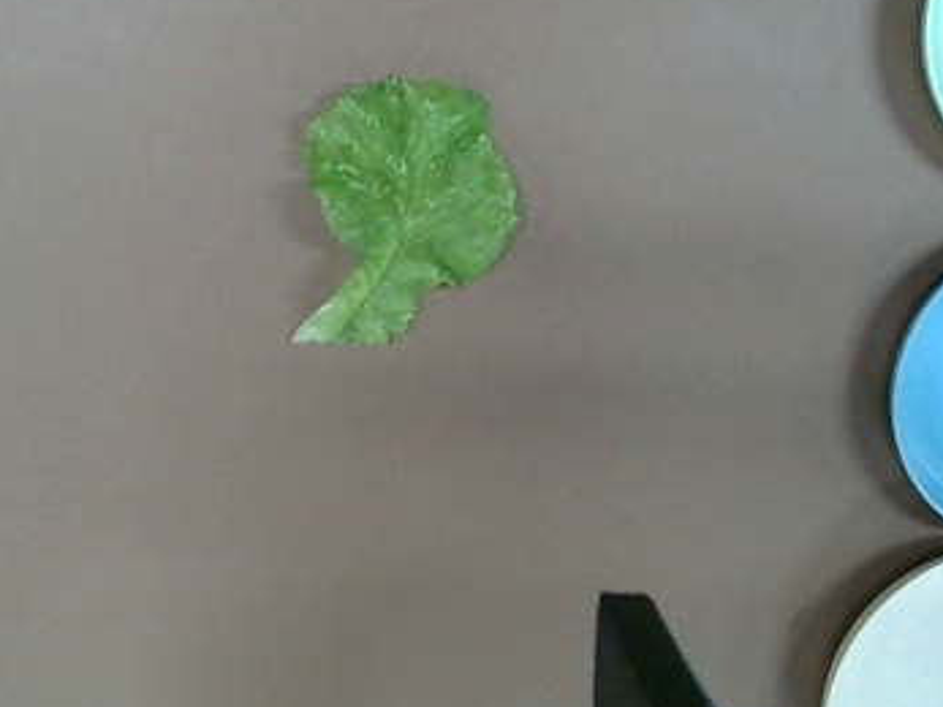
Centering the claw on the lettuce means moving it 4 centimetres right and 7 centimetres up.
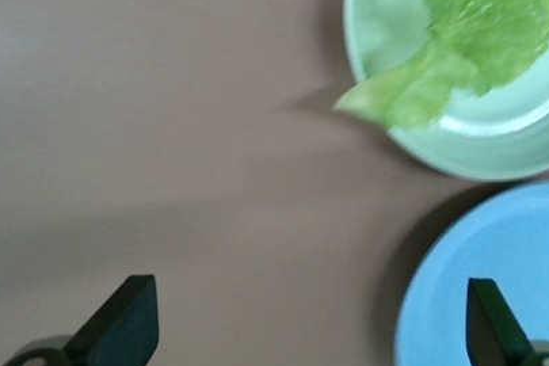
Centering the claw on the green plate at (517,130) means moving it 12 centimetres right and 3 centimetres up.
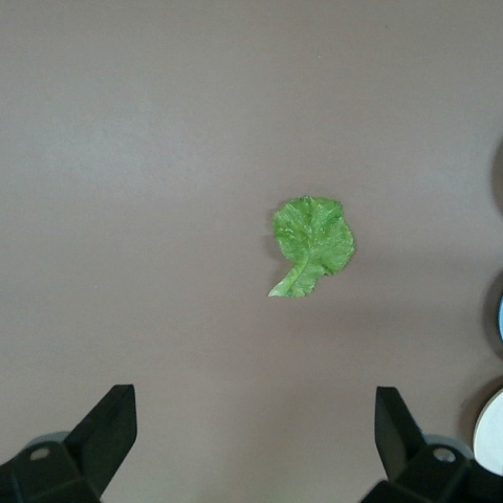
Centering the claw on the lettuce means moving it 5 centimetres right and 6 centimetres up.
